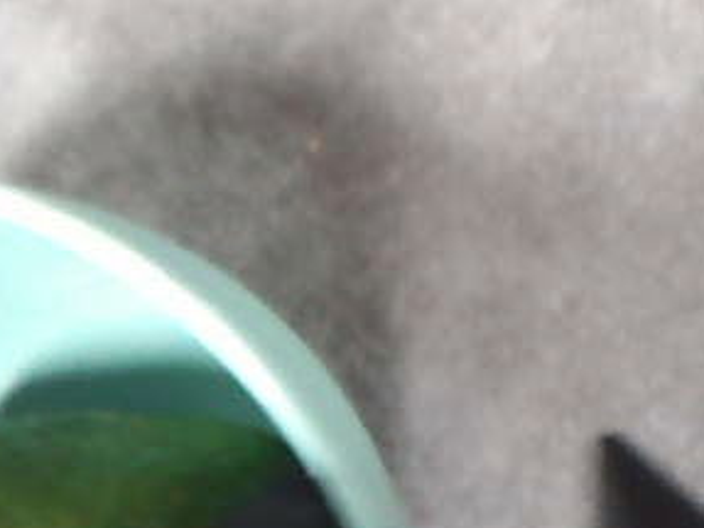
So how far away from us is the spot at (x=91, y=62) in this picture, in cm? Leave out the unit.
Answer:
16.6
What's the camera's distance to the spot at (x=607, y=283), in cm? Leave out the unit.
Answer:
15.2
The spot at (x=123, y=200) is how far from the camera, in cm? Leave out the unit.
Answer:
16.8
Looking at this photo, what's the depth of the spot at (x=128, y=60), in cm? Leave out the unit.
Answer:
16.5
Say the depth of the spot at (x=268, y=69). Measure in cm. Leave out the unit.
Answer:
16.0
